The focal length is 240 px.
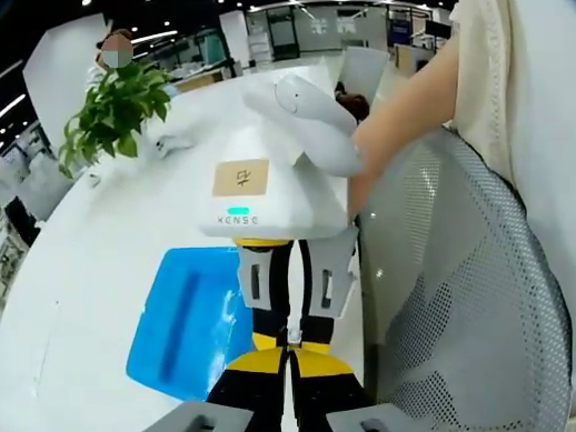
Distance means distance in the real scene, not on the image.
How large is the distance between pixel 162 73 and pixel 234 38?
5.13 m

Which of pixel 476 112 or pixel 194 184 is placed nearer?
pixel 476 112

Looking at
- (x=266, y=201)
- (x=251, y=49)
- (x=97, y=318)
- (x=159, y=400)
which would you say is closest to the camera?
(x=266, y=201)

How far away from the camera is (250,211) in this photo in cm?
8.8

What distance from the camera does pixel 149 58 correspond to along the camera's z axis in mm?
3930

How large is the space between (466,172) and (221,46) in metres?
1.81

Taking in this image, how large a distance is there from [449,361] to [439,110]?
23.5 centimetres

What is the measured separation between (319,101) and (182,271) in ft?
0.92

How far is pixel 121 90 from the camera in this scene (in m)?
0.42

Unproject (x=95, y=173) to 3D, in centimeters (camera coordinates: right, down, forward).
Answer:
(-82.3, -20.0, 74.3)

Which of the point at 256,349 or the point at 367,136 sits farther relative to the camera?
the point at 256,349

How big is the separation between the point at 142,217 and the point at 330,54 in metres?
6.03

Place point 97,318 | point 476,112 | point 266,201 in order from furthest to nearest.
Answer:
point 97,318
point 476,112
point 266,201

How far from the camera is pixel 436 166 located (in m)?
0.22

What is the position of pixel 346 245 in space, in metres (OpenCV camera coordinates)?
(0.036, 0.018, 0.142)

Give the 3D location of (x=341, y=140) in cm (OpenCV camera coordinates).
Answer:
(1.9, -2.7, 7.9)

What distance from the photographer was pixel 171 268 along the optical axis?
26.8 cm

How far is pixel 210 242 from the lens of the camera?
1.122 ft

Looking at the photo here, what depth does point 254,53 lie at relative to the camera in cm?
447.4

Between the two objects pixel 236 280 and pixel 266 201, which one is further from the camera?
pixel 236 280

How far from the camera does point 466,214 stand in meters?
0.17

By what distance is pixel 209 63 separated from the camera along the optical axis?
1394 mm

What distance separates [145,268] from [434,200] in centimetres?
42.3
